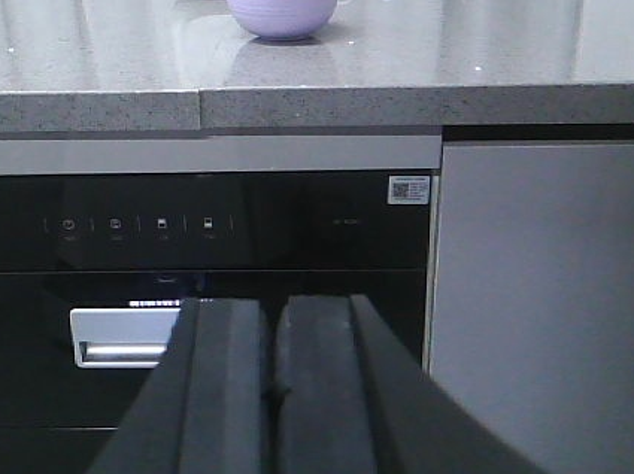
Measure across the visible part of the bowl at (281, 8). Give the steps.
Real span ≈ 11.7 cm
Edges: (230, 8), (334, 8)
Span in the image = 334 - 230 = 104 px
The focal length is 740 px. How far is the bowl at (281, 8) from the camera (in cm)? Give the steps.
Distance from the camera = focal length · real span / span in the image = 740 · 11.7 / 104 = 83.2 cm
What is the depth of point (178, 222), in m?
0.75
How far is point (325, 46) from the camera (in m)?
0.81
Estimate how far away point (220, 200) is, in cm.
73.9
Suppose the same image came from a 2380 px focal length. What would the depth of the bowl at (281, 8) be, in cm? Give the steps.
Distance from the camera = focal length · real span / span in the image = 2380 · 11.7 / 104 = 267.8 cm
